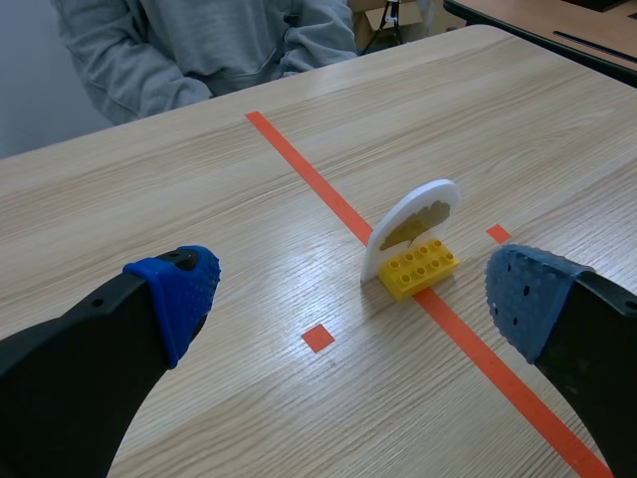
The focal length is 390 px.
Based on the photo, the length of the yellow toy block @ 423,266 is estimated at 0.066 m.
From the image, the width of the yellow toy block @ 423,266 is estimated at 0.036 m.
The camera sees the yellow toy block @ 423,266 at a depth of 0.336 m.
